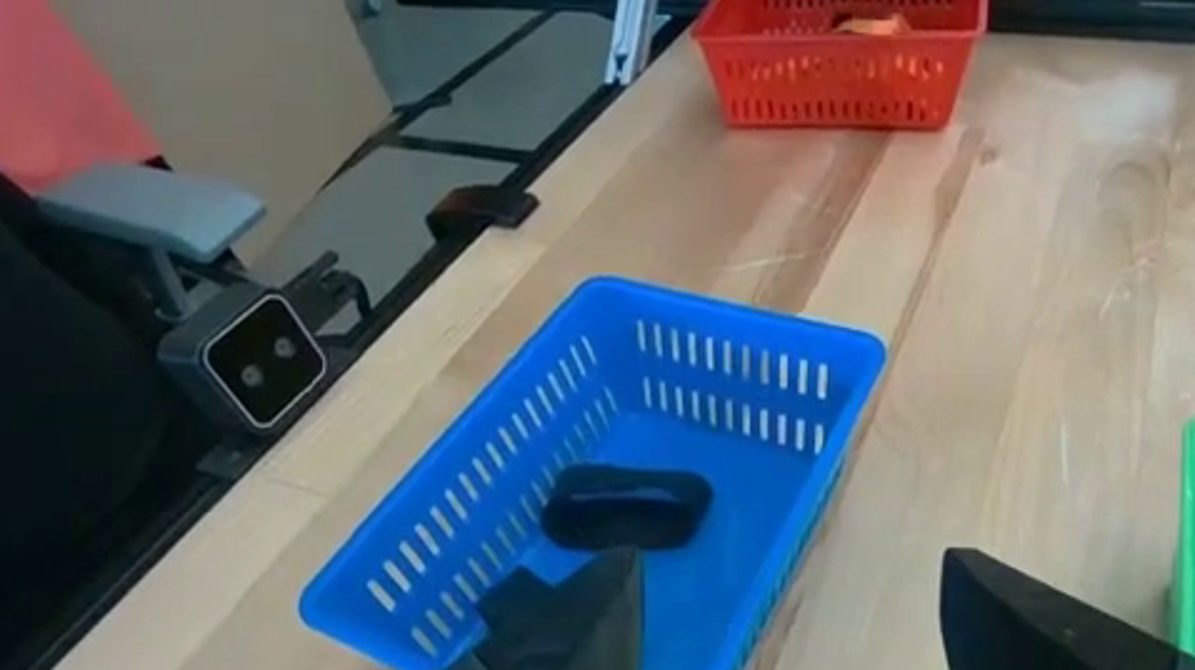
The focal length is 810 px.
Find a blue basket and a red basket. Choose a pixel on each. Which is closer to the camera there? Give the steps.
Blue basket: at (666, 381), depth ≈ 30.4 cm
Red basket: at (803, 76), depth ≈ 43.1 cm
Compare the depths: 30.4 < 43.1
Closer: blue basket
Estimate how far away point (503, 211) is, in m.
0.43
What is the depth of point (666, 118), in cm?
49.2
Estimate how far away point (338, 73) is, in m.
2.25
